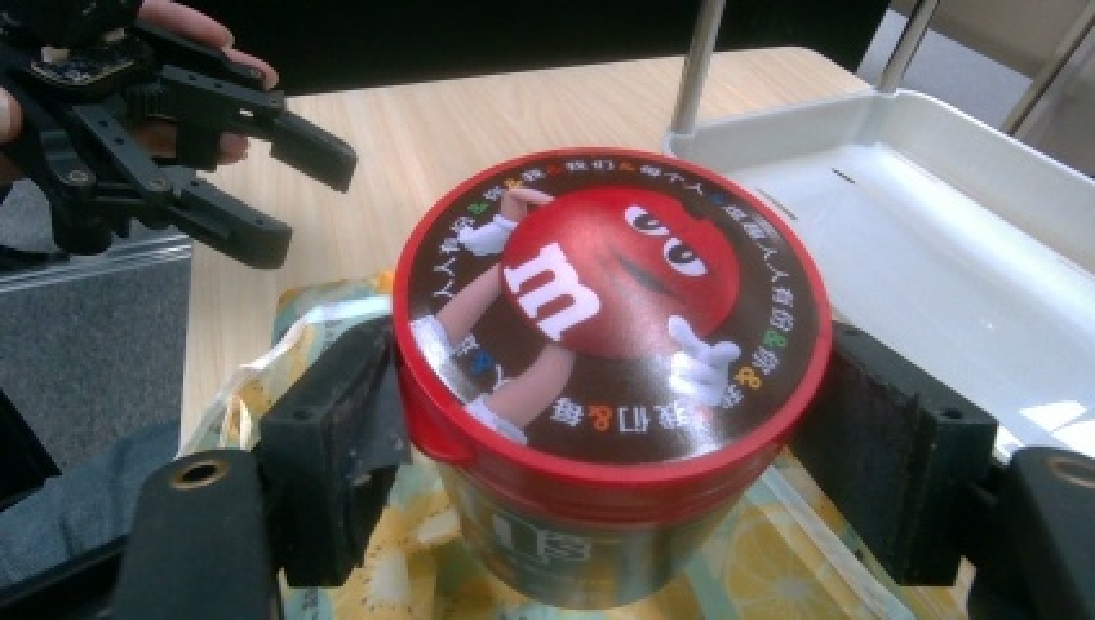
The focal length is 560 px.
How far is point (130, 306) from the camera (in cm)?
113.7
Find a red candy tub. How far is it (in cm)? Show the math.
Pixel: (613, 303)
Edges: (425, 217), (745, 487)
Span in pixels = √((745 − 425)² + (487 − 217)²) = 419 px
Physical span ≈ 6.5 cm
Distance from the camera = focal length × physical span ÷ span in pixels = 560 × 6.5 ÷ 419 = 8.7 cm
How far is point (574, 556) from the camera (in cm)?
8.4
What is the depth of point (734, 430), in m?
0.073
